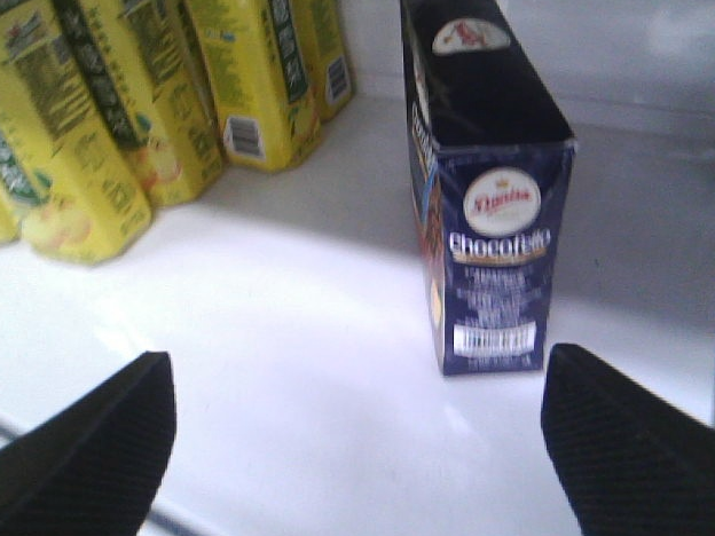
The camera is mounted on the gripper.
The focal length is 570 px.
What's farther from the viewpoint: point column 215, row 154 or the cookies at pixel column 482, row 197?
Point column 215, row 154, by depth.
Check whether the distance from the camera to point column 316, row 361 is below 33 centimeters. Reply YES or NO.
YES.
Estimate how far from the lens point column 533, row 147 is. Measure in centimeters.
The camera is 16.4 centimeters from point column 533, row 147.
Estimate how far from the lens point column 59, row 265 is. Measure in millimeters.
Roughly 332 millimeters.
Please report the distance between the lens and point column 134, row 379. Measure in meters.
The camera is 0.101 meters from point column 134, row 379.
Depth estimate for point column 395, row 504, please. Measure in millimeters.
Depth: 212 millimeters.
